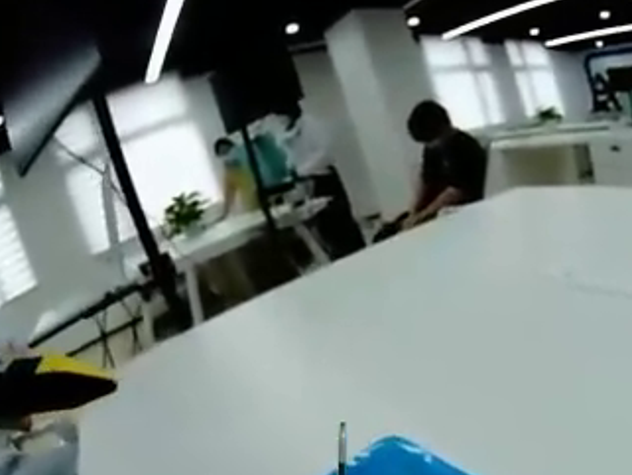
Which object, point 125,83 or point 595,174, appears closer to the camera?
point 595,174

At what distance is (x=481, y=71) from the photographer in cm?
532.4

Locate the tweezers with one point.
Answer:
(341, 470)

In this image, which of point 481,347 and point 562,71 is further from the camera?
point 562,71

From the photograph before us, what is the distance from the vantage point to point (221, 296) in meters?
2.837

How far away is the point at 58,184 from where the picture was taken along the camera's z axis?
3.622 meters

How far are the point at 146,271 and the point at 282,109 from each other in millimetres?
1192

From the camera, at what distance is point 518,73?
557.9 cm

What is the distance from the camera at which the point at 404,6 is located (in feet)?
12.842

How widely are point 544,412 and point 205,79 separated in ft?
15.287

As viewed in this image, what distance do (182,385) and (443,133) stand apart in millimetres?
1843

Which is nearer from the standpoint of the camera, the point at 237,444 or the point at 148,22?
the point at 237,444

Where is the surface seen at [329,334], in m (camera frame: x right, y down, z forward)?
(0.017, 0.119, 0.502)

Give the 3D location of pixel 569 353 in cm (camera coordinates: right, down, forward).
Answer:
(22.0, 9.2, 30.1)

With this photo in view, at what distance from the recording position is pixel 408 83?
393.3cm

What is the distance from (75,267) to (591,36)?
7.595 m

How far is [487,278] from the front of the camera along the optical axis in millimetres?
522

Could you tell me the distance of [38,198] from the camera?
3.534 m
